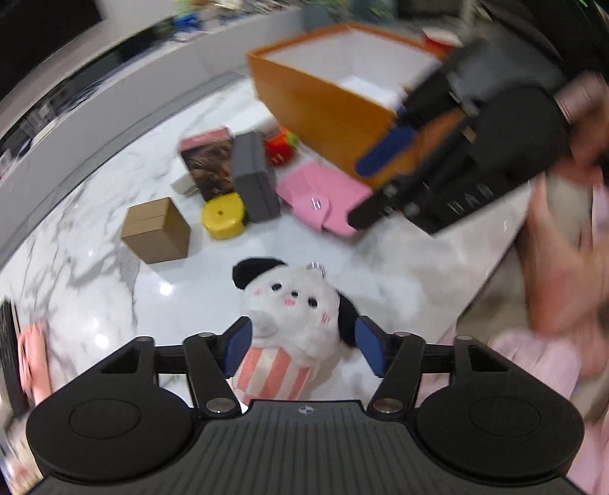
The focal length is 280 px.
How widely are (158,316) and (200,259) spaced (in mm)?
80

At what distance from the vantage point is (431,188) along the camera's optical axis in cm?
11.5

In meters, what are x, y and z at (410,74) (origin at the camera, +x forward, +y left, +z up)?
(0.358, -0.165, 0.282)

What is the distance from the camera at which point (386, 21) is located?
1.760 metres

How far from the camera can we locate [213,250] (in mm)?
307

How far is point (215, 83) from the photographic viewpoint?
1.422m

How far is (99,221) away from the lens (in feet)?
1.186

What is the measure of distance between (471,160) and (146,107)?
172.1 cm

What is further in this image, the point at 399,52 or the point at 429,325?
the point at 399,52

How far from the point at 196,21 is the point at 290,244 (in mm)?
1817

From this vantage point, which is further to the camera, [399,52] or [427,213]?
[399,52]

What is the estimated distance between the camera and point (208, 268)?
0.970ft

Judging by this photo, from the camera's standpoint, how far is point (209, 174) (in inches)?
11.56

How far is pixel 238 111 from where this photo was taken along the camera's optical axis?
18.26 inches

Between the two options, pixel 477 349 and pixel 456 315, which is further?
pixel 456 315

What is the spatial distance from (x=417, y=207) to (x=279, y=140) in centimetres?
24.2

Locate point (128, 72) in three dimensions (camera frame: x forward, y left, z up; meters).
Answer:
(1.105, 0.983, 1.007)
